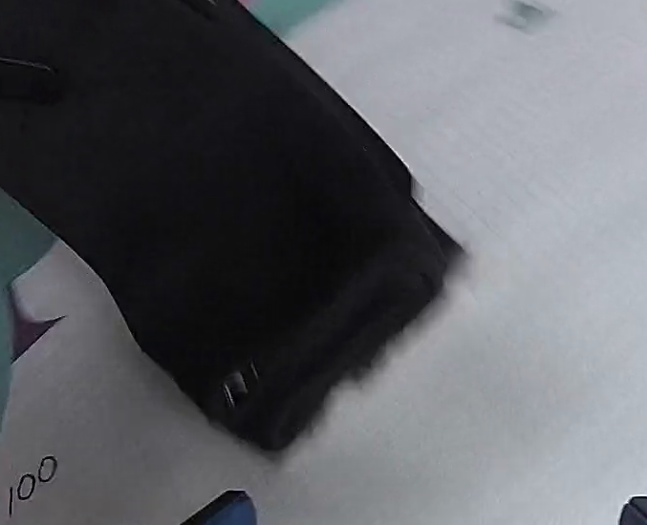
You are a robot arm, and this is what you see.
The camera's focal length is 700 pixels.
Query: In the actual world, point (182, 345) is how far from point (565, 449)?
[A] 7.3 centimeters
[B] 3.7 centimeters
[C] 14.6 centimeters
Result: C
Query: In the actual world, point (400, 241) is how far from point (207, 367)?
[A] 8.7 centimeters
[B] 5.3 centimeters
Result: A
Query: In the actual world, point (239, 348) is how far from point (90, 138)?
[A] 10.1 centimeters
[B] 16.6 centimeters
Result: A
Query: What's the depth of point (434, 214) in this frame?
[A] 249.2 centimeters
[B] 122.9 centimeters
[C] 29.9 centimeters
[D] 60.7 centimeters
Result: C
